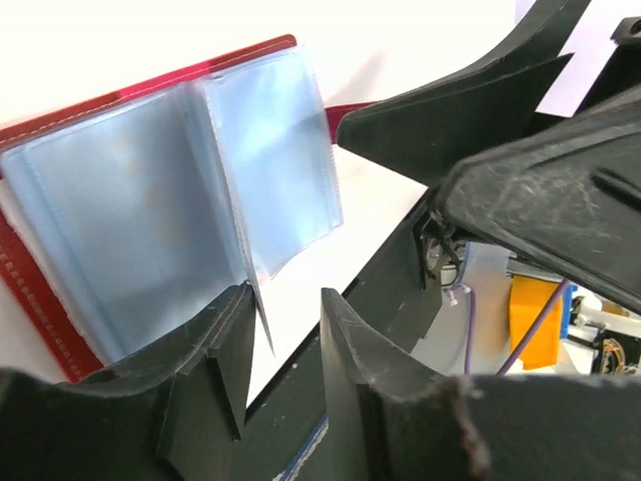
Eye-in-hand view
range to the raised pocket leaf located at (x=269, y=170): 20 centimetres
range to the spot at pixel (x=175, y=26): 16 centimetres
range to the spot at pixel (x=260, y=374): 23 centimetres
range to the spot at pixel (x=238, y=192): 19 centimetres
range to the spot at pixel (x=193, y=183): 17 centimetres
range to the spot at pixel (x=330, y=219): 26 centimetres
